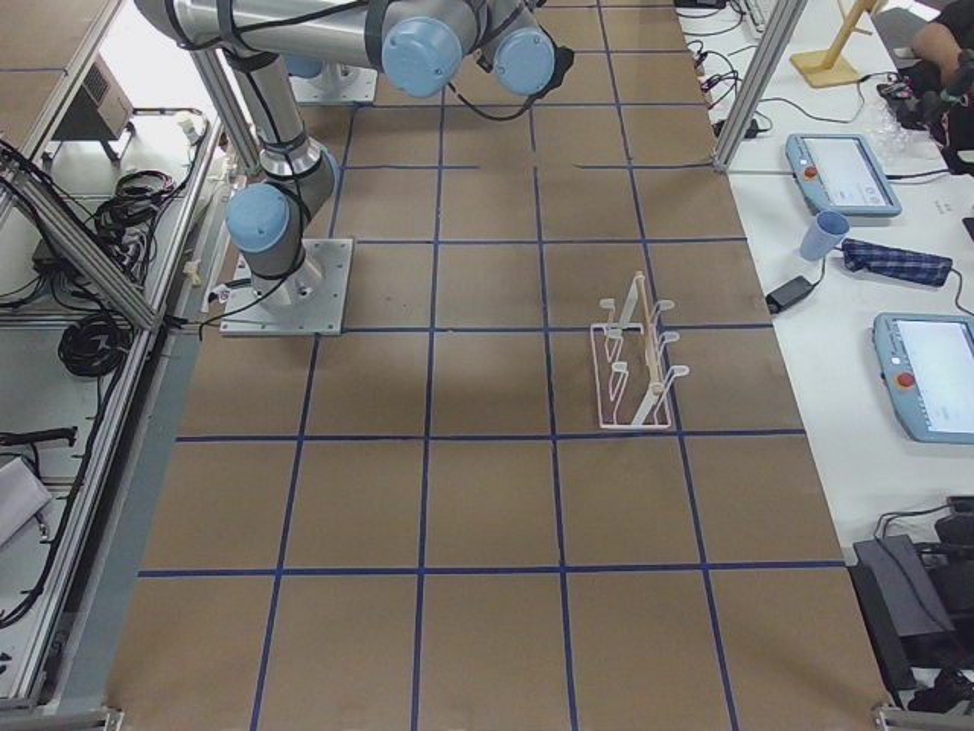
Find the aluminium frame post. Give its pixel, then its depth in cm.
(775, 41), 112.5 cm
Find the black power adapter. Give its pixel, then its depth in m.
(781, 297), 1.282 m
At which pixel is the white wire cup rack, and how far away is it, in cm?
(632, 381), 111.5 cm
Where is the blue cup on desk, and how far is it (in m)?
(830, 227), 1.309 m
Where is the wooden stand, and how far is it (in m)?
(827, 67), 1.710 m
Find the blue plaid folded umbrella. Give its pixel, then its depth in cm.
(859, 255), 132.9 cm
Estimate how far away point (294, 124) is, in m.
0.99
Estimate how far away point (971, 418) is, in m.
1.13
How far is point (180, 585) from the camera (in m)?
0.94
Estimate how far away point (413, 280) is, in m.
1.25
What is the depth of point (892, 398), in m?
1.16
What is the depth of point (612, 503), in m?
1.00
